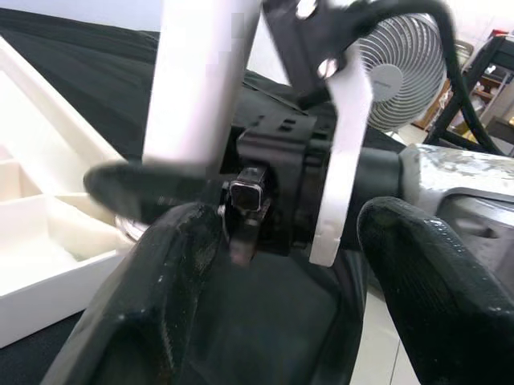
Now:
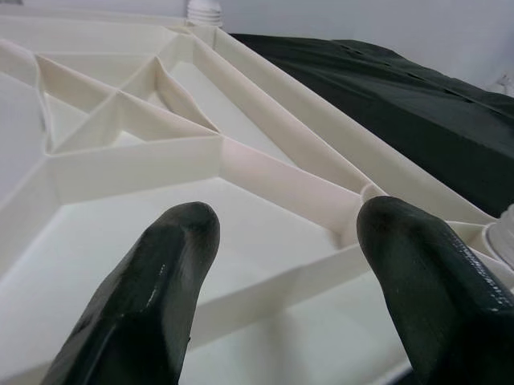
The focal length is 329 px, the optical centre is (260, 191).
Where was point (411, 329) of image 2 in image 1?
on the gripper
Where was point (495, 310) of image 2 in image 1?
on the gripper
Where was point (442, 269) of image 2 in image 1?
on the gripper
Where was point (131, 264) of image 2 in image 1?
on the gripper
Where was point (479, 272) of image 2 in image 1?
on the gripper
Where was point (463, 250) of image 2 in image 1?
on the gripper
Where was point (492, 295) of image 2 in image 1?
on the gripper
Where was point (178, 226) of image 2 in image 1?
on the gripper
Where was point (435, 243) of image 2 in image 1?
on the gripper
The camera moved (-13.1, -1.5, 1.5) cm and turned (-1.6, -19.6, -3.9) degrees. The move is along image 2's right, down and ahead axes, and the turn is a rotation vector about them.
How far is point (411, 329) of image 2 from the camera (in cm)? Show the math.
In image 1: it moves with the camera, so can't triangulate
Depth ≈ 7.2 cm
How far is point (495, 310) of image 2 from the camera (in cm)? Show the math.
In image 1: it moves with the camera, so can't triangulate
Depth ≈ 5.6 cm
